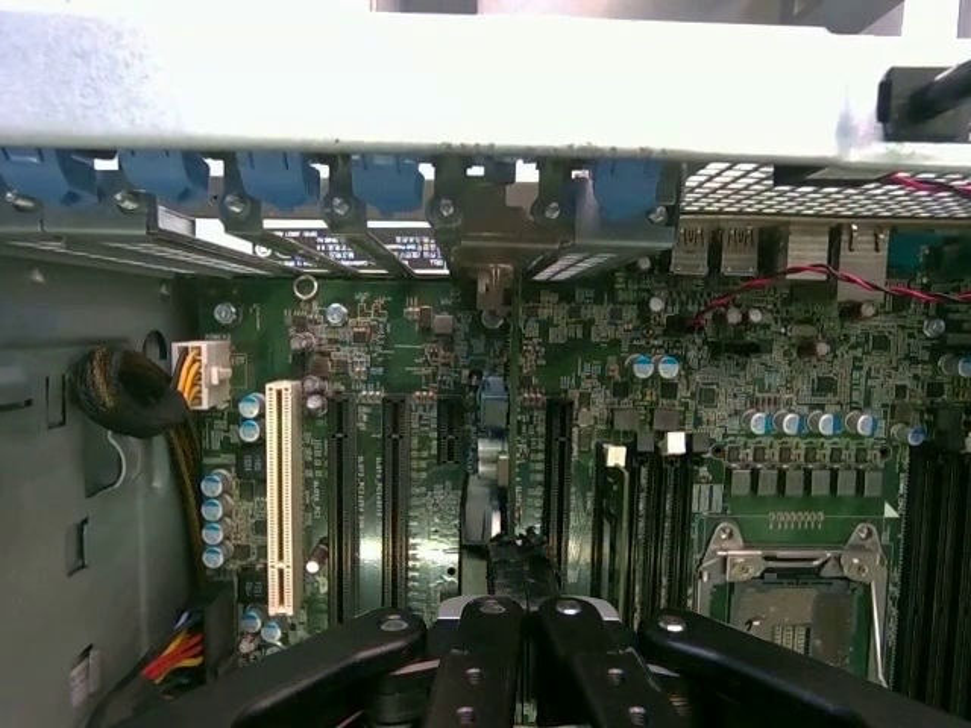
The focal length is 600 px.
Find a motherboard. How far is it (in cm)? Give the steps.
Position in the image: (709, 461)
Opposite edges: (204, 447), (909, 470)
Apparent span = sqrt((909 - 204)^2 + (470 - 447)^2) = 705 px
Physical span: about 27.4 cm
Distance = focal length * physical span / apparent span = 600 * 27.4 / 705 = 23.3 cm
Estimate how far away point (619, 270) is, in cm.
22.5
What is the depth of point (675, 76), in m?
0.073
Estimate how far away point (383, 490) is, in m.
0.228
